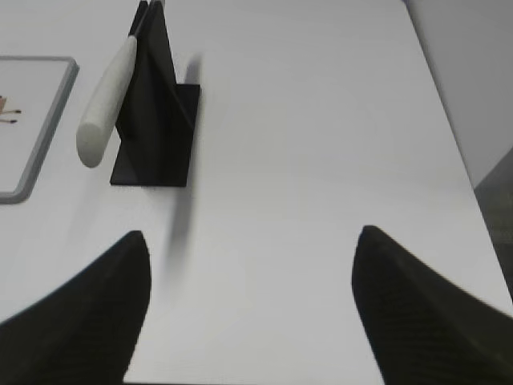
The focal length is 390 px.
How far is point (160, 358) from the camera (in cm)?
32.3
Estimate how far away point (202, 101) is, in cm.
48.8
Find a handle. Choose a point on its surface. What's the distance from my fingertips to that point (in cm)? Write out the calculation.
Where the fingertips would meet: at (254, 260), depth ≈ 12.1 cm
Handle: at (102, 111), depth ≈ 27.5 cm
Forward = object depth − fingertip depth = 27.5 − 12.1 = 15.4 cm
Right of the fingertips ≈ -10.7 cm
Down from the fingertips ≈ -7.1 cm
Total distance = √(forward² + right² + down²) = √(15.4² + (-10.7)² + (-7.1)²) = 20.1 cm
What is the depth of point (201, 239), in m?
0.382
